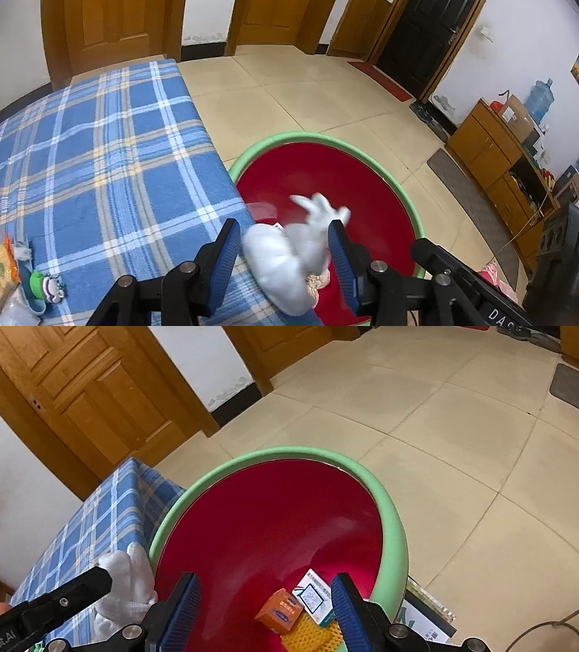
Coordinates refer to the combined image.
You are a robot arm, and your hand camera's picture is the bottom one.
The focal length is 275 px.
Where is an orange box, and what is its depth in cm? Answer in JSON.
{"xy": [280, 610], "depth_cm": 36.4}
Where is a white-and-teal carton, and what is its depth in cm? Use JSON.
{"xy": [315, 596], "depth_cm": 37.6}
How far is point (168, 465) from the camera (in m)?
1.702
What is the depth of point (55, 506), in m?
1.354
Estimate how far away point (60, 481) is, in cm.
130.1
